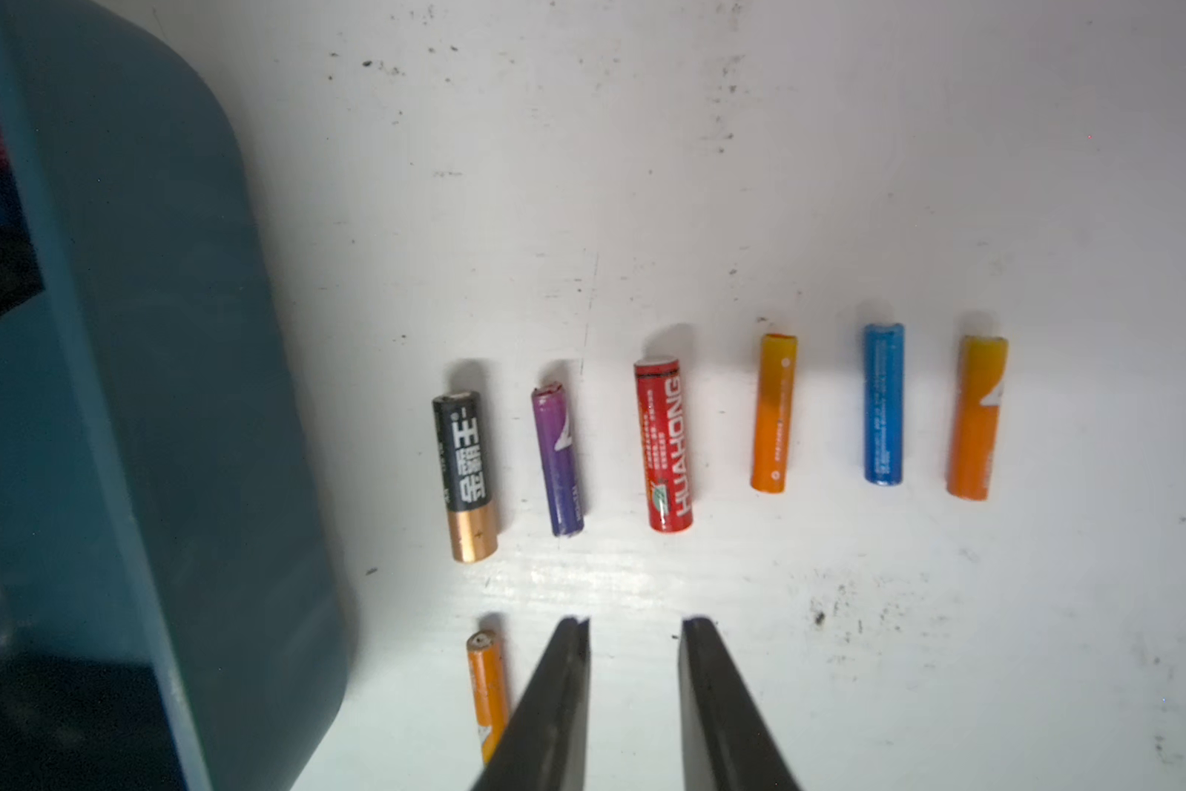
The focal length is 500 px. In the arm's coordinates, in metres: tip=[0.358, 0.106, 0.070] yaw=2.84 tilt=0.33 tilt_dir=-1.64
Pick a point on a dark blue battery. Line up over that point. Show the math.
Dark blue battery: at (880, 335)
Going straight down, the gripper lands at: (639, 505)
Error right in the image ≈ 0.066 m
Error up in the image ≈ 0.052 m
Image right, in the arm's axes = (cos(yaw), sin(yaw)) = (cos(2.84), sin(2.84)) = (-0.955, 0.297)
Image up, in the arm's axes = (-sin(yaw), cos(yaw)) = (-0.297, -0.955)
Move = error right × image right + error up × image up = 0.066 × (-0.955, 0.297) + 0.052 × (-0.297, -0.955) = (-0.078, -0.030) m
Goal = tip + move = (0.358, 0.106) + (-0.078, -0.030) = (0.280, 0.076) m
Distance to move = √((-0.078)² + (-0.030)²) = 0.084 m
Lined up already (within 0.02 m)? 0.084 ≥ 0.02, so no
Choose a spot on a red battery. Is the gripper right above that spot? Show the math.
Red battery: at (657, 372)
Going straight down, the gripper lands at: (639, 505)
Error right in the image ≈ 0.006 m
Error up in the image ≈ 0.042 m
Image right, in the arm's axes = (cos(yaw), sin(yaw)) = (cos(2.84), sin(2.84)) = (-0.955, 0.297)
Image up, in the arm's axes = (-sin(yaw), cos(yaw)) = (-0.297, -0.955)
Move = error right × image right + error up × image up = 0.006 × (-0.955, 0.297) + 0.042 × (-0.297, -0.955) = (-0.018, -0.038) m
Goal = tip + move = (0.358, 0.106) + (-0.018, -0.038) = (0.340, 0.068) m
Distance to move = √((-0.018)² + (-0.038)²) = 0.042 m
Lined up (within 0.02 m)? 0.042 ≥ 0.02, so no
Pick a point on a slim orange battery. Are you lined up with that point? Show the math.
Slim orange battery: at (484, 647)
Going straight down, the gripper lands at: (639, 505)
Error right in the image ≈ -0.048 m
Error up in the image ≈ -0.044 m
Image right, in the arm's axes = (cos(yaw), sin(yaw)) = (cos(2.84), sin(2.84)) = (-0.955, 0.297)
Image up, in the arm's axes = (-sin(yaw), cos(yaw)) = (-0.297, -0.955)
Move = error right × image right + error up × image up = -0.048 × (-0.955, 0.297) + (-0.044) × (-0.297, -0.955) = (0.059, 0.028) m
Goal = tip + move = (0.358, 0.106) + (0.059, 0.028) = (0.417, 0.134) m
Distance to move = √(0.059² + 0.028²) = 0.065 m
Lined up (within 0.02 m)? 0.065 ≥ 0.02, so no
